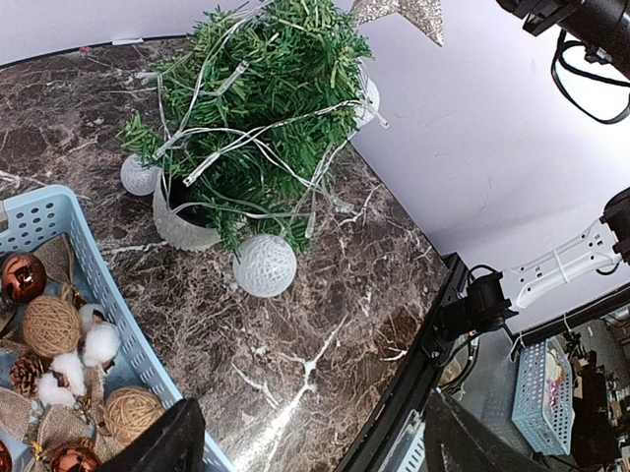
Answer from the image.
Where along the depth axis is the pine cone at x=26, y=372, counting from the camera?
around 7.6 inches

Where along the depth axis is the frosted white pot at x=182, y=221, counting from the camera?
around 12.4 inches

Where along the depth axis is the spot at pixel x=337, y=306, counting from the camera?
around 18.1 inches

Where along the depth axis is the spot at pixel x=501, y=309, counting from the camera?
around 17.5 inches

Where along the depth axis is the spot at pixel x=527, y=249, counting from the camera?
around 24.8 inches

